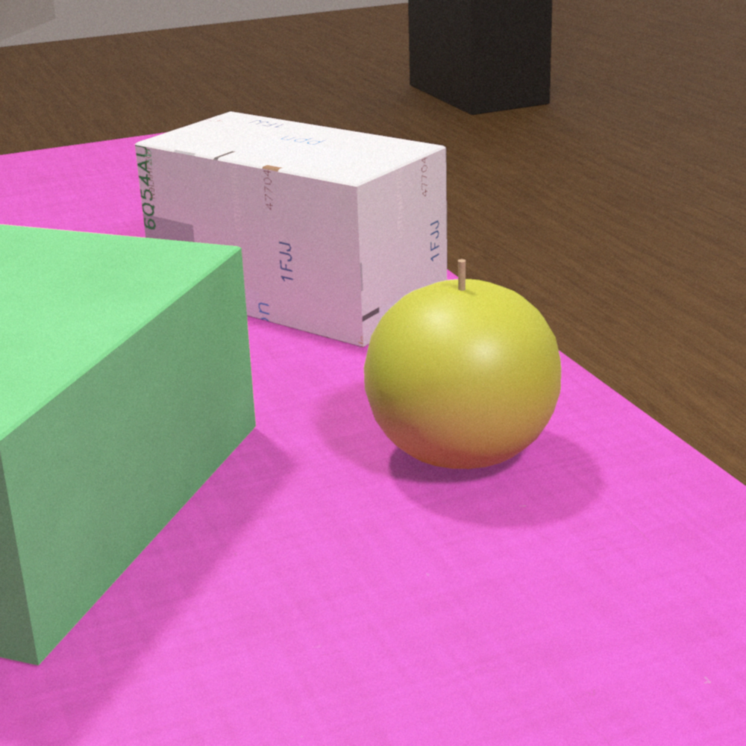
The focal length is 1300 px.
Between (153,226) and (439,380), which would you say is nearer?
(439,380)

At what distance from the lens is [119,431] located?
38.5 centimetres

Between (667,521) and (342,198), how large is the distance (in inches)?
7.48

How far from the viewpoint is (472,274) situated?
2.511m

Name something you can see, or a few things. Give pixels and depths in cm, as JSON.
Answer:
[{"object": "box", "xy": [303, 215], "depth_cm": 53.4}]

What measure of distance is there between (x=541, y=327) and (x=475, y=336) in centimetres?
2.7

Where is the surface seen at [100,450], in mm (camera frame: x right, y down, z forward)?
(-79, 22, 375)

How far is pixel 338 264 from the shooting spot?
0.533 metres

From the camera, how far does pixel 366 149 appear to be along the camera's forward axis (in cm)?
55.7

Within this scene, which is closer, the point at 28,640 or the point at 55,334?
the point at 28,640

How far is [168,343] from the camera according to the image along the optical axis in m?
0.407

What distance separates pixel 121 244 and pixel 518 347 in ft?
0.478

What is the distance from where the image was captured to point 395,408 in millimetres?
424

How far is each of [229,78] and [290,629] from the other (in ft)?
12.828

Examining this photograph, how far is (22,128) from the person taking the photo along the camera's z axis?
3641 mm

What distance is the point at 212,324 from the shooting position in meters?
0.436

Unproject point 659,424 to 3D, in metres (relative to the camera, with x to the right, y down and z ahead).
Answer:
(0.104, 0.019, 0.473)

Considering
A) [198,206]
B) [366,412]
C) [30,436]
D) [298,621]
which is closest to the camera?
[30,436]
